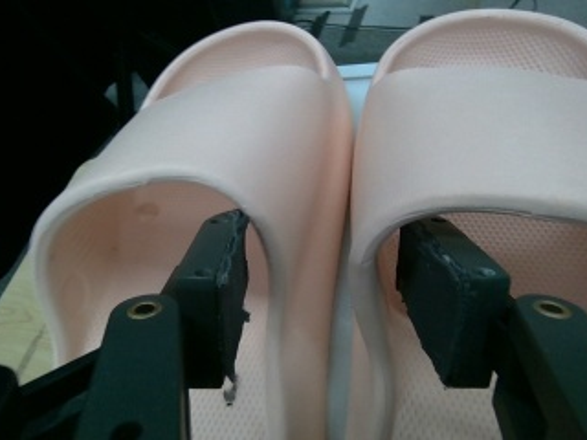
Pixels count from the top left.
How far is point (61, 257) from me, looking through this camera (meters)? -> 0.126 metres
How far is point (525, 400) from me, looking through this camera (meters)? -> 0.063 metres
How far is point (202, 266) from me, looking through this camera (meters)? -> 0.078 metres
